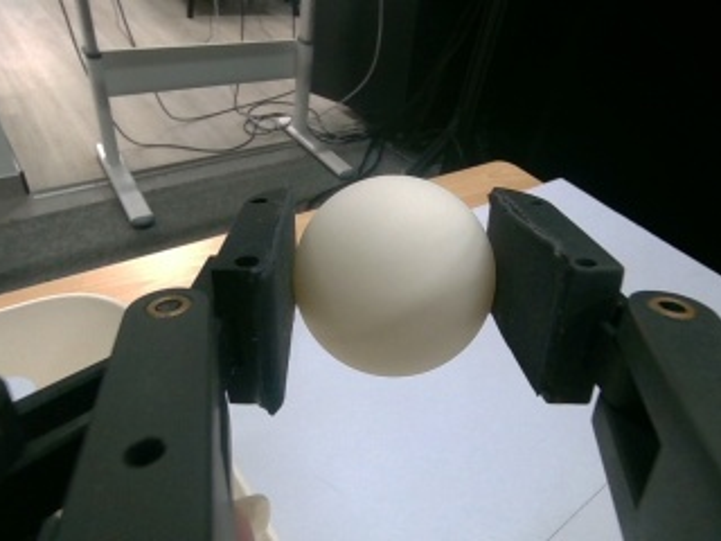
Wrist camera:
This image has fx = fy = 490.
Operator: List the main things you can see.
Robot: white ball, black gripper, table, cream container, metal stand, cables
Operator: How far apart are the surface at (183, 154) and the counter at (424, 449) in real space, point to point?
Robot: 184.2 cm.
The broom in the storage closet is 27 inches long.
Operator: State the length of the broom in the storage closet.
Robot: The broom is 27 inches long.
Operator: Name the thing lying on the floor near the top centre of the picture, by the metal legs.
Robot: tangled cables
Operator: From this vantage point, how far off is the counter at (424, 449)?
Robot: 34.5 cm.
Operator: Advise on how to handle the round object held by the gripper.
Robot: Keep a gentle, even grip on both sides so it doesn't slip out and roll away.
